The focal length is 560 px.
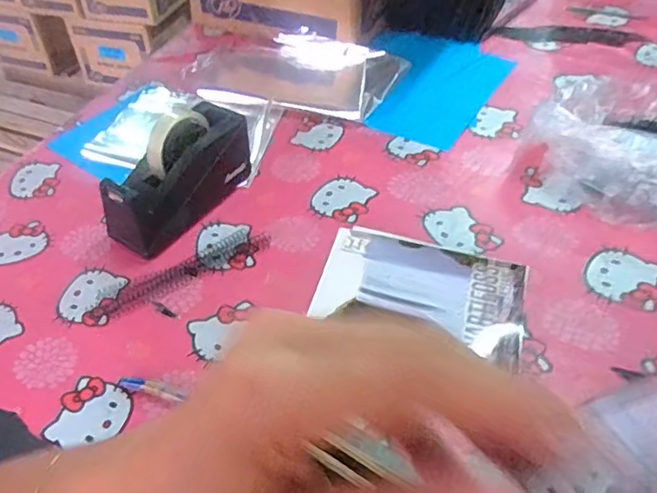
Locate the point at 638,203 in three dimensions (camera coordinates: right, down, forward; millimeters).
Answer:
(344, -47, 715)

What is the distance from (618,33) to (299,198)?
661mm

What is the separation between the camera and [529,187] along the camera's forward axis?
2.540ft

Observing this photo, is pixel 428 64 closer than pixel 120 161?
No

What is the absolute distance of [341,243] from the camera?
64.6cm

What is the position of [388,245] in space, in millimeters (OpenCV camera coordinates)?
(62, 0, 645)

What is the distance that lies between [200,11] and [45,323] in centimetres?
79.3

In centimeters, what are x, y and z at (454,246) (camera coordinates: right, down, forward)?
(14.2, 0.1, 69.6)

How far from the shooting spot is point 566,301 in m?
0.64

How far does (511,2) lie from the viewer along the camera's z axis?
1142mm

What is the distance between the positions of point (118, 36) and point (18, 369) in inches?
86.90

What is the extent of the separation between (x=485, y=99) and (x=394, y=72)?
16.0 cm

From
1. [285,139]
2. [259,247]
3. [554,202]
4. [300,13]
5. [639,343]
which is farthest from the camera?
[300,13]

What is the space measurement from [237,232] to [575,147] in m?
0.42

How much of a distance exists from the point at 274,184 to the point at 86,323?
1.029 ft

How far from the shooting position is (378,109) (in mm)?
900

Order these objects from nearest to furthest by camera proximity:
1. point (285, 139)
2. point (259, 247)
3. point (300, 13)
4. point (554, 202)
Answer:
point (259, 247), point (554, 202), point (285, 139), point (300, 13)

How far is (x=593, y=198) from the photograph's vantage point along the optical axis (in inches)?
29.39

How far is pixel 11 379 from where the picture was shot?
0.53m

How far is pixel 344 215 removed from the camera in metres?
0.72

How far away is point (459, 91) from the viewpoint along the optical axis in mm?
943

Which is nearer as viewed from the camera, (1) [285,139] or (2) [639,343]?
(2) [639,343]
